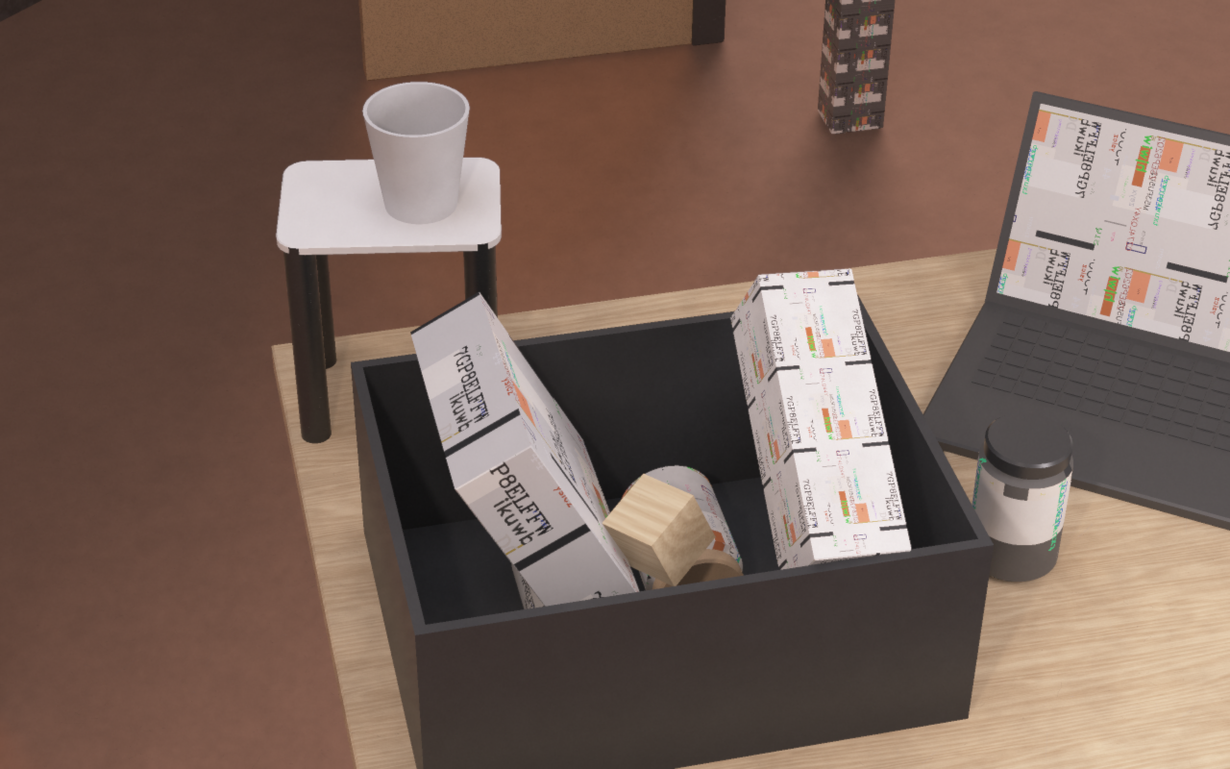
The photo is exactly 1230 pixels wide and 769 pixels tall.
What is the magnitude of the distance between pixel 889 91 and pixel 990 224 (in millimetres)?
445

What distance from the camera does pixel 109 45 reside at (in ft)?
13.98

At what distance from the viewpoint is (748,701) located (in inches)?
63.36

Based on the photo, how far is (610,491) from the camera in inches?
73.04

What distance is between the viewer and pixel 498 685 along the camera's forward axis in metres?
1.54

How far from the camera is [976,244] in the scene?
12.370ft

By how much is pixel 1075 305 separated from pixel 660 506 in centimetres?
58.6

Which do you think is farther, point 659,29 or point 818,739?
point 659,29

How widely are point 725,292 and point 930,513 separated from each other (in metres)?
0.48

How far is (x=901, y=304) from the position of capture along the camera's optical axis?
208.1 centimetres

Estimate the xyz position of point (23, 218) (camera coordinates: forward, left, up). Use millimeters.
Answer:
(3807, 980, 275)

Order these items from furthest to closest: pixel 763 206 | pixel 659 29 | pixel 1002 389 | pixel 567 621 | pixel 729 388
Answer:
pixel 659 29 → pixel 763 206 → pixel 1002 389 → pixel 729 388 → pixel 567 621

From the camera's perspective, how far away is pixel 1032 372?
198.1 cm

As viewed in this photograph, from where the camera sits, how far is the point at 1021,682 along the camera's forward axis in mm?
1705

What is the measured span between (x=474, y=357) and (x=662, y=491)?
163mm

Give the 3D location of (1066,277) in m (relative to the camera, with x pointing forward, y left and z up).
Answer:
(2.035, -0.400, 0.095)

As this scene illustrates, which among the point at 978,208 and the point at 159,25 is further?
the point at 159,25
